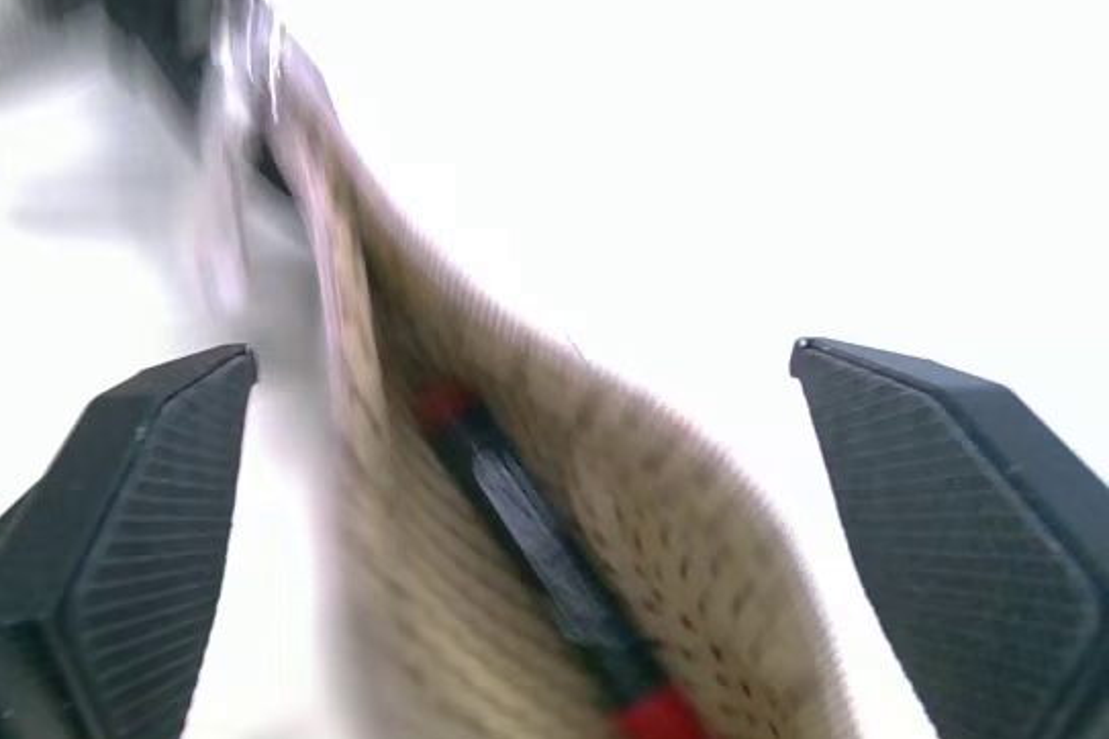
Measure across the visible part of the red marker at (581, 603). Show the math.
True span ≈ 1.3 cm
Opposite edges: (555, 621), (608, 586)
Span in the image = √((608 - 555)² + (621 - 586)²) = 64 px
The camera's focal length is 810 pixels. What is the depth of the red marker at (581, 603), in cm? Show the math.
Distance = focal length · true span / span in the image = 810 · 1.3 / 64 = 16.5 cm
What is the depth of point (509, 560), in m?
0.18
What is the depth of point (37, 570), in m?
0.06
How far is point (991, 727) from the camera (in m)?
0.07
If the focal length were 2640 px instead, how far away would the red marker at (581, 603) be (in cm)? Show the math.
Distance = focal length · true span / span in the image = 2640 · 1.3 / 64 = 53.6 cm
